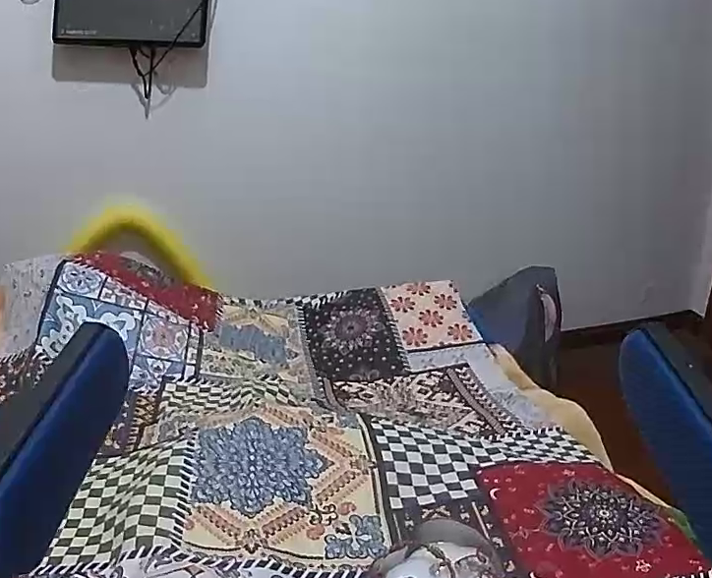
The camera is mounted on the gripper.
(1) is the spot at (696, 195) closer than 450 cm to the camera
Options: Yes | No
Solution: Yes
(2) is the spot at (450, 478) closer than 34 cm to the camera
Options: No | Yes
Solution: No
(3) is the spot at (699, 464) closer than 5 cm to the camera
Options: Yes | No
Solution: No
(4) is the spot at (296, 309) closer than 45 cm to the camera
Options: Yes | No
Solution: No
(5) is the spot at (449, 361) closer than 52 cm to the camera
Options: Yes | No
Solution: No
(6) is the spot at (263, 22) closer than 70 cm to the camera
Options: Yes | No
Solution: No
